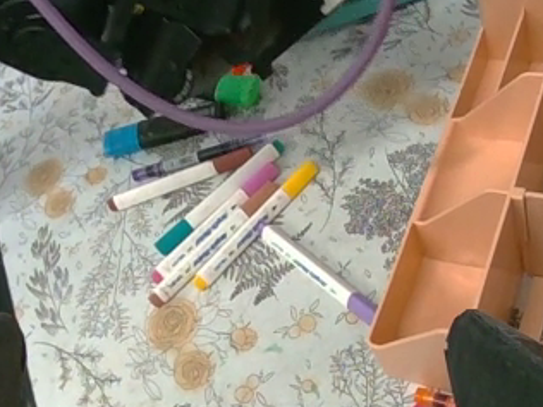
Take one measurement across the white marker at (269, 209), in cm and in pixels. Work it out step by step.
Actual size ≈ 12.1 cm
Opposite edges: (197, 285), (313, 164)
Apparent size = √((313 − 197)² + (285 − 164)²) = 168 px
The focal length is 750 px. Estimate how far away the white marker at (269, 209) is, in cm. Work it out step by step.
Depth = focal length × actual size ÷ apparent size = 750 × 12.1 ÷ 168 = 54.0 cm
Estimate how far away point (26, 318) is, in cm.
57.3
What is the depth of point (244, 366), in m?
0.481
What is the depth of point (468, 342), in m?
0.136
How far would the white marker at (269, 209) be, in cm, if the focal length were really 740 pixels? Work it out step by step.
Depth = focal length × actual size ÷ apparent size = 740 × 12.1 ÷ 168 = 53.3 cm
